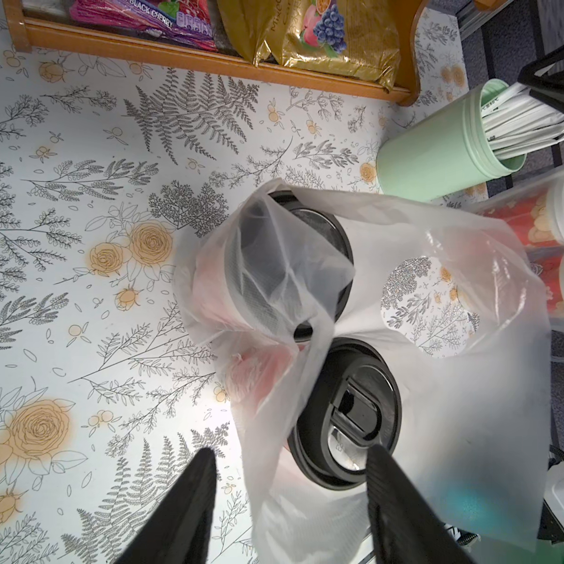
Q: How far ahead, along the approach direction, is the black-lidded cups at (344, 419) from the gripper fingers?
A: 2.9 in
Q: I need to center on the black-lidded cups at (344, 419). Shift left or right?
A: Right
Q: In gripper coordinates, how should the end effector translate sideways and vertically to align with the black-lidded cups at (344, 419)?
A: 1.4 in to the right and 2.7 in down
